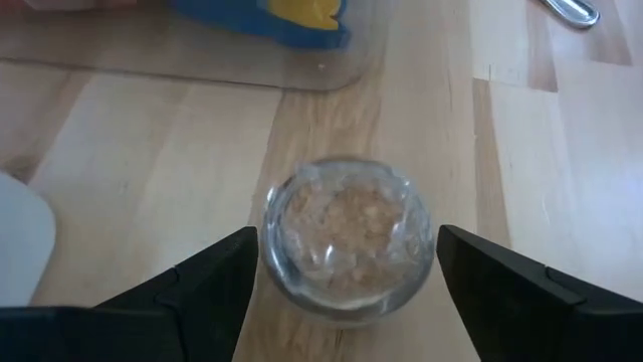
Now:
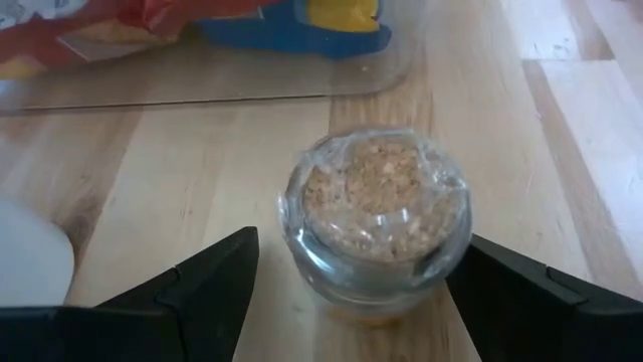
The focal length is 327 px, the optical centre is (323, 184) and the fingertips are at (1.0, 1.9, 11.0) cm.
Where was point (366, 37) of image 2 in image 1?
[324, 35]
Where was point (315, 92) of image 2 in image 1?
[269, 82]
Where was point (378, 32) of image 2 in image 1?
[337, 32]
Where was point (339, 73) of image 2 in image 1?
[294, 67]
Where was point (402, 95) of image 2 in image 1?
[351, 96]
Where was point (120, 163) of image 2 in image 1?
[61, 125]
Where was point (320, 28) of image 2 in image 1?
[280, 18]
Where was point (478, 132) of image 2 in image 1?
[415, 144]
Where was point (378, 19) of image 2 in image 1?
[338, 19]
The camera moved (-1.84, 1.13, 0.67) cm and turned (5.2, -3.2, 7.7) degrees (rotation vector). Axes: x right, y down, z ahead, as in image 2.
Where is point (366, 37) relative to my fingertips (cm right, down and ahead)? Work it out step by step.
Same point in image 1: (324, 35)
Lens distortion: small
With the camera's turn undone = (324, 35) rotated by (-5.2, 3.2, -7.7) degrees = (325, 69)
Shift in x = 325 - 366 = -41 px
Pixels from centre = 325 - 323 = 2 px
Depth = (focal length · move right - pixels from centre · move ahead) / shift = (327 · (-1.84) - 2 · 0.67) / (-41) = (-601.68 - 1.34) / (-41) = -603.02 / (-41) = 14.7 cm
Right of the camera = (x - centre x) · depth / focal length = (366 - 323) · 14.7 / 327 = 1.9 cm
Down from the camera = (y - centre y) · depth / focal length = (37 - 184) · 14.7 / 327 = -6.6 cm
From the fingertips = (right, down, depth) - fingertips = (1.9, -6.6, 14.7) - (1.0, 1.9, 11.0) = (0.9, -8.5, 3.7) cm
If I closed now, would that point be between the fingertips? no
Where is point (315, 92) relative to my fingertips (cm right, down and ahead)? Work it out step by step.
Same point in image 1: (269, 82)
Lens distortion: small
With the camera's turn undone = (269, 82) rotated by (-5.2, 3.2, -7.7) degrees = (278, 121)
Shift in x = 278 - 315 = -37 px
Pixels from centre = 278 - 323 = -45 px
Depth = (focal length · move right - pixels from centre · move ahead) / shift = (327 · (-1.84) - (-45) · 0.67) / (-37) = (-601.68 - (-30.15)) / (-37) = -571.53 / (-37) = 15.4 cm
Right of the camera = (x - centre x) · depth / focal length = (315 - 323) · 15.4 / 327 = -0.4 cm
Down from the camera = (y - centre y) · depth / focal length = (92 - 184) · 15.4 / 327 = -4.3 cm
From the fingertips = (right, down, depth) - fingertips = (-0.4, -4.3, 15.4) - (1.0, 1.9, 11.0) = (-1.4, -6.2, 4.4) cm
If I closed now, would that point be between the fingertips? no
